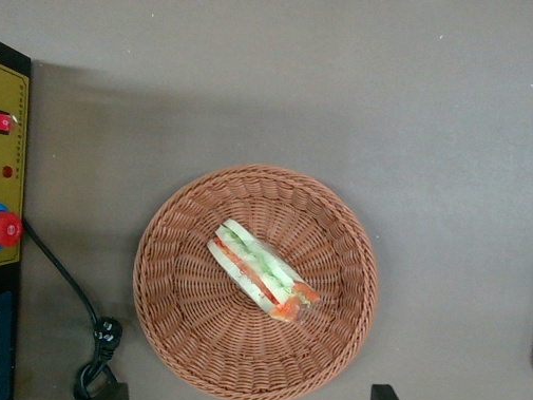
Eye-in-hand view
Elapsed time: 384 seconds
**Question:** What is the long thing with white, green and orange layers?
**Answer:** It looks like a sandwich.

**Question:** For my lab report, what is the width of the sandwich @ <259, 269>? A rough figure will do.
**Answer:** 0.05m

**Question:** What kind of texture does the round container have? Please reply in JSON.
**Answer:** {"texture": "woven"}

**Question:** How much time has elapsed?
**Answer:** 384 seconds

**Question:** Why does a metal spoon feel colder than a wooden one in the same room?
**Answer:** Metal conducts heat away from your hand faster than wood does.

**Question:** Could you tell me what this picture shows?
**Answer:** A layered sandwich lies in a round wicker basket on a plain grey surface, with a black cable and part of a yellow control panel at the left.

